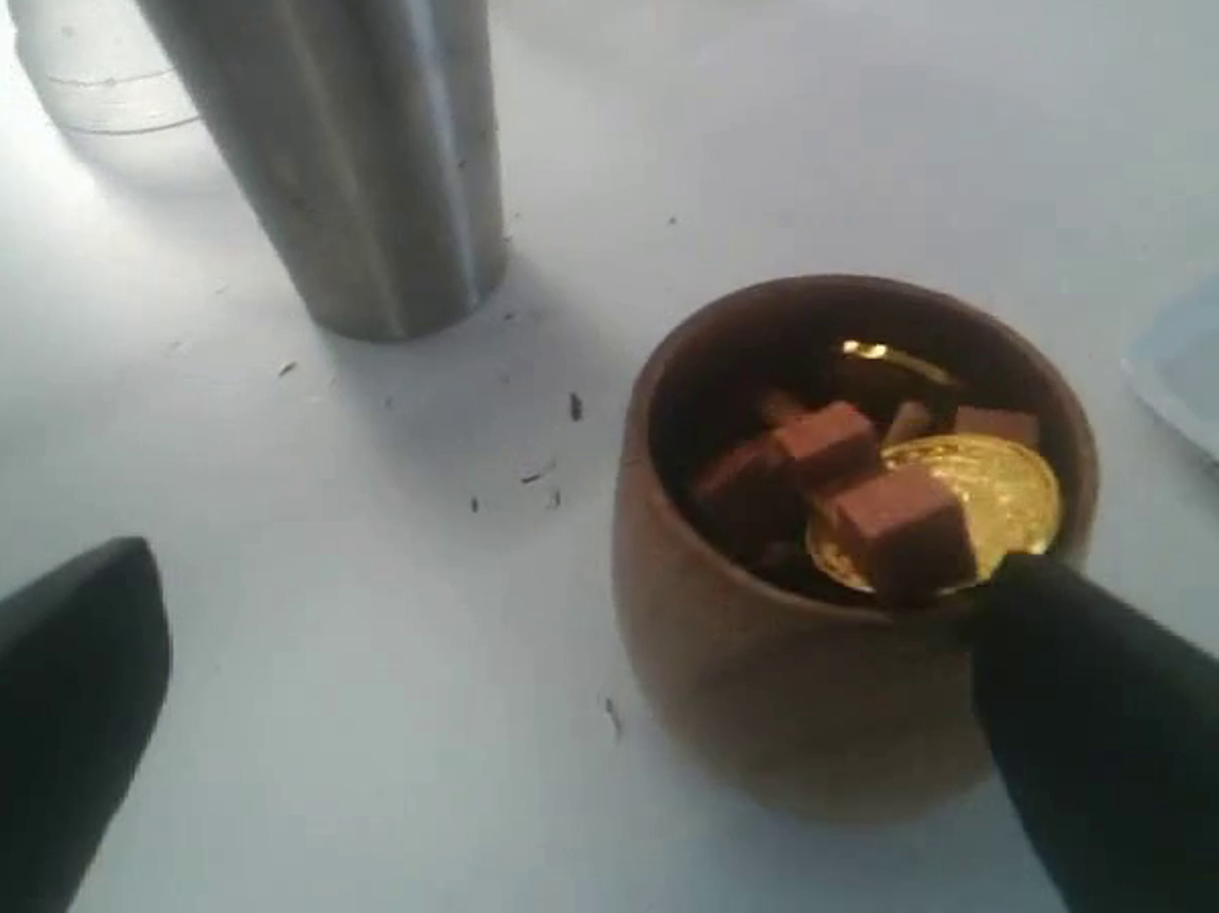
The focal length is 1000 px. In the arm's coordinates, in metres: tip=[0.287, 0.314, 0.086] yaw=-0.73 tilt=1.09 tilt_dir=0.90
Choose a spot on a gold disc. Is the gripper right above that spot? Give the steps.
Gold disc: at (1003, 481)
Where the gripper would land: (616, 865)
Error right in the picture ≈ 0.057 m
Error up in the picture ≈ 0.024 m
Picture right, in the arm's axes = (cos(yaw), sin(yaw)) = (cos(-0.73), sin(-0.73)) = (0.745, -0.667)
Picture up, in the arm's axes = (-sin(yaw), cos(yaw)) = (0.667, 0.745)
Move = error right × picture right + error up × picture up = 0.057 × (0.745, -0.667) + 0.024 × (0.667, 0.745) = (0.058, -0.020) m
Goal = tip + move = (0.287, 0.314) + (0.058, -0.020) = (0.345, 0.294) m
Distance to move = √(0.058² + (-0.020)²) = 0.061 m
Lined up (within 0.02 m)? 0.061 ≥ 0.02, so no
